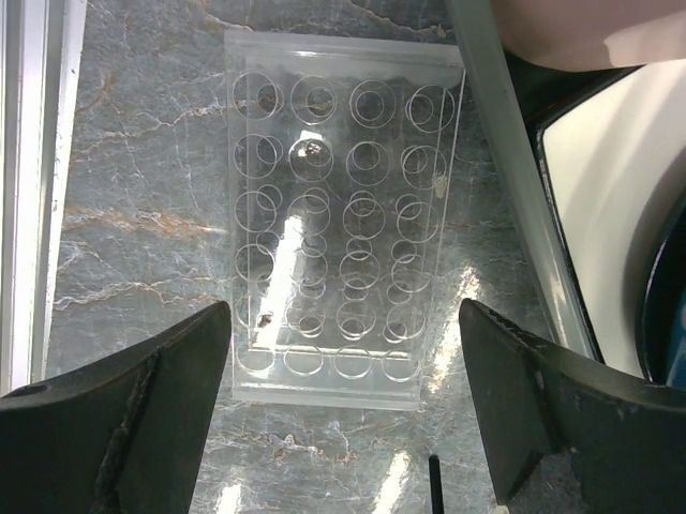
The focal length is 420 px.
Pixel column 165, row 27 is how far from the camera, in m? 0.158 metres
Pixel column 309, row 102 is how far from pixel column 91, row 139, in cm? 9.1 centimetres
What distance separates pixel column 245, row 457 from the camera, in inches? 8.7 inches
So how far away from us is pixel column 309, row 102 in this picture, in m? 0.165 metres
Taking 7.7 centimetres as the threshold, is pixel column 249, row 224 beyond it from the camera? Yes
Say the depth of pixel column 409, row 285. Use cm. 18.9 centimetres
